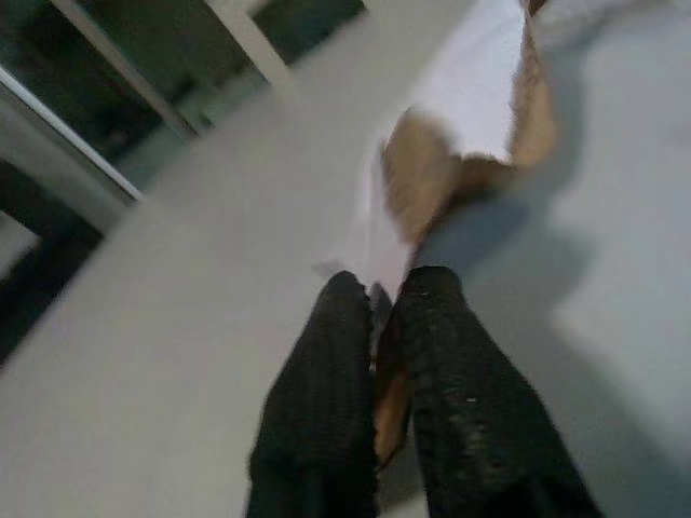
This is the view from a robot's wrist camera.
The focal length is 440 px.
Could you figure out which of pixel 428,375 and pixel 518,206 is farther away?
Pixel 518,206

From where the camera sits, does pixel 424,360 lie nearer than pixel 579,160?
Yes

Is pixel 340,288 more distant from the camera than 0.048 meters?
Yes

